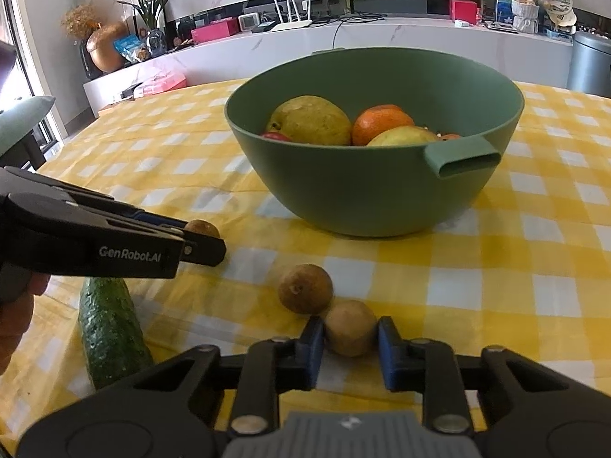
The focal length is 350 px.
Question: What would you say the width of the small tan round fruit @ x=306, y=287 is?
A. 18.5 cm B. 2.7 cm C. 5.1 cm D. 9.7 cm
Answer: B

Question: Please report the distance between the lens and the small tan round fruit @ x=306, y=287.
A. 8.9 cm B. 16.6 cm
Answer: B

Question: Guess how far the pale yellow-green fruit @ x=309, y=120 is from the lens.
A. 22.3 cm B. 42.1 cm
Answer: A

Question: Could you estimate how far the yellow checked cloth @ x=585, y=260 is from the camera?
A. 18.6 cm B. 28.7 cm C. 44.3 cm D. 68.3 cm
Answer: A

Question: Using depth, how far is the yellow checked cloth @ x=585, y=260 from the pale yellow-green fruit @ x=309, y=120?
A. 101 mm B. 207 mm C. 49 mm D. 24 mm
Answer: B

